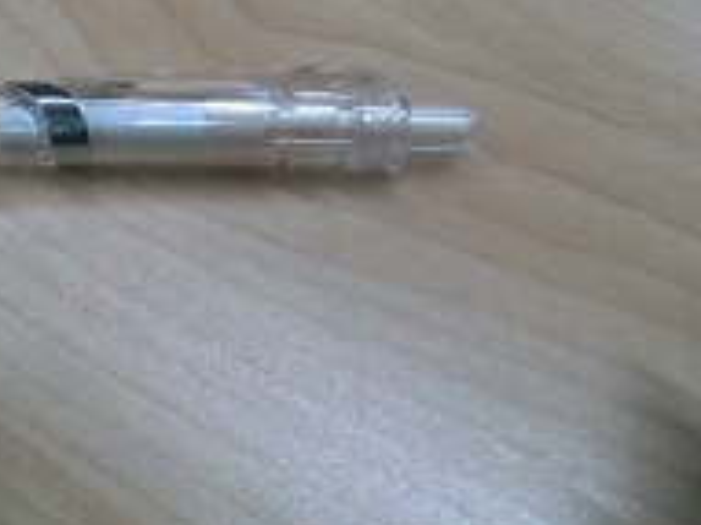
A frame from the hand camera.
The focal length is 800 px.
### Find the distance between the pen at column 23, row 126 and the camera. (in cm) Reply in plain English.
As far as I can tell, the pen at column 23, row 126 is 10.4 cm from the camera.

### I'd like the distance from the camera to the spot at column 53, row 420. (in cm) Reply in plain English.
The camera is separated from the spot at column 53, row 420 by 9.5 cm.

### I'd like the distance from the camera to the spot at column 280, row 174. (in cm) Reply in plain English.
The distance from the camera to the spot at column 280, row 174 comes out to 11.6 cm.

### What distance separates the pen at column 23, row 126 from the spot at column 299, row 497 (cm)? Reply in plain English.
The segment joining the pen at column 23, row 126 and the spot at column 299, row 497 has a length of 6.1 cm.

